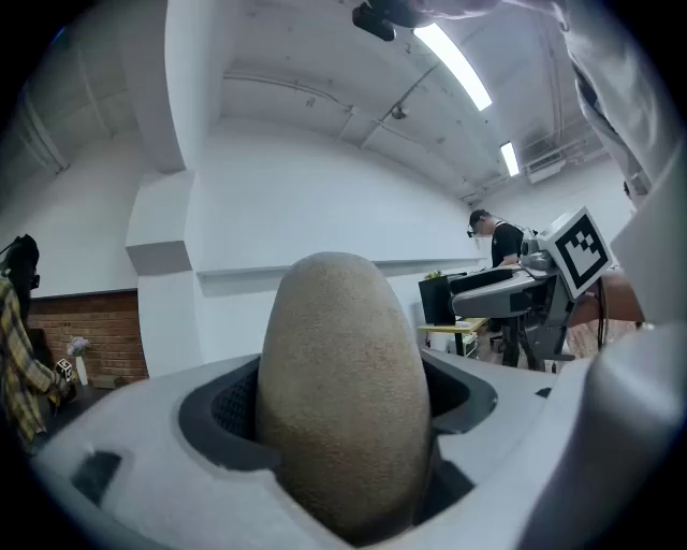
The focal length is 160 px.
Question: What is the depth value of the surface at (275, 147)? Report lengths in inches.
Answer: 49.6 in

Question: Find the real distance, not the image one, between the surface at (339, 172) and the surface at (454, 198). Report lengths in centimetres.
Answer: 311.6 cm

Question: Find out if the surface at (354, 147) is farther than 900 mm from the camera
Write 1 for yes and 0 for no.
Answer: 1

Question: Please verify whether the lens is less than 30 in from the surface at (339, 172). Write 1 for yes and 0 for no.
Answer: 0

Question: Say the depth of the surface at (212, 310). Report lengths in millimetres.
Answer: 914 mm

